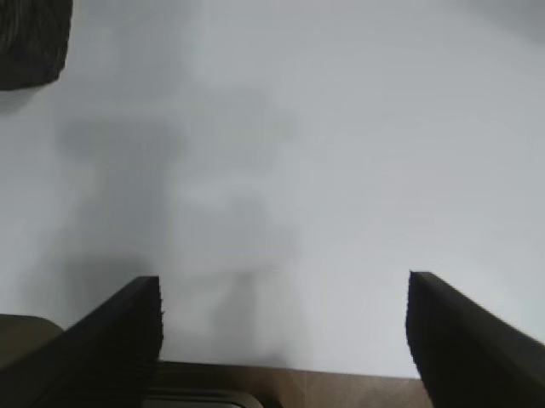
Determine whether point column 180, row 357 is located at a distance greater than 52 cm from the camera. no
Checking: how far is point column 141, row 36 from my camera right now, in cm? 37.3 cm
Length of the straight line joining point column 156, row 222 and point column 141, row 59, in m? 0.142 m
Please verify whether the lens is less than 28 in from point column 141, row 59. yes
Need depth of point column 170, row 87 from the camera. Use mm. 357 mm
